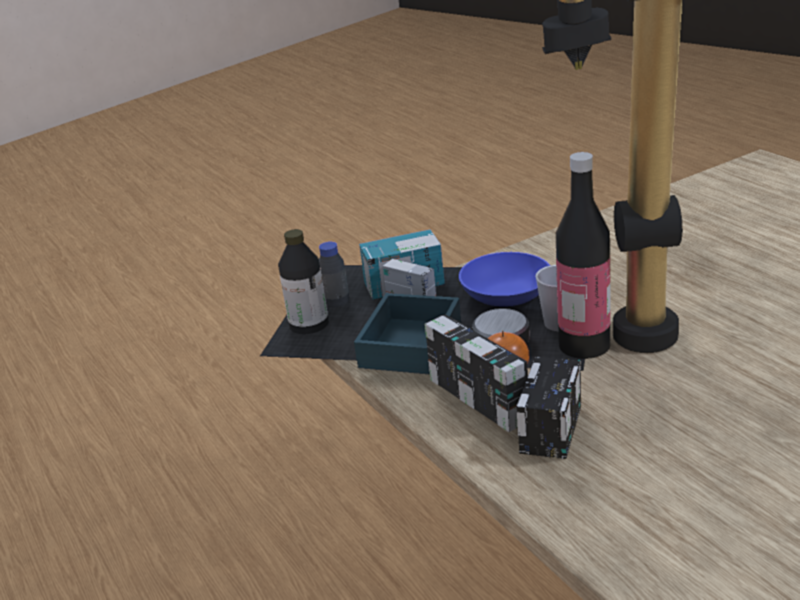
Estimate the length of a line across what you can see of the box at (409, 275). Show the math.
Actual span ≈ 5.1 cm
Endpoints: (408, 294), (410, 263)
Span in pixels = √((410 − 408)² + (294 − 263)²) = 31 px
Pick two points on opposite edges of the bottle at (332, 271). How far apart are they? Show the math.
Actual span ≈ 11.0 cm
Endpoints: (328, 242), (338, 306)
Span in pixels = √((338 − 328)² + (306 − 242)²) = 65 px
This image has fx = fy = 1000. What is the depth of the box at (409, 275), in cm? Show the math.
Depth = focal length × actual span ÷ span in pixels = 1000 × 5.1 ÷ 31 = 164.5 cm
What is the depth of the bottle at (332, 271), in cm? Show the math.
Depth = focal length × actual span ÷ span in pixels = 1000 × 11.0 ÷ 65 = 169.2 cm
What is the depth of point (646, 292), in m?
1.431
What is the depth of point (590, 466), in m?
1.254
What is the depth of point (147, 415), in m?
2.535
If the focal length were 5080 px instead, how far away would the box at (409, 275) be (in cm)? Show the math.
Depth = focal length × actual span ÷ span in pixels = 5080 × 5.1 ÷ 31 = 835.7 cm
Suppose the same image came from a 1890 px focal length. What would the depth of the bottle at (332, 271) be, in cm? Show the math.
Depth = focal length × actual span ÷ span in pixels = 1890 × 11.0 ÷ 65 = 319.8 cm
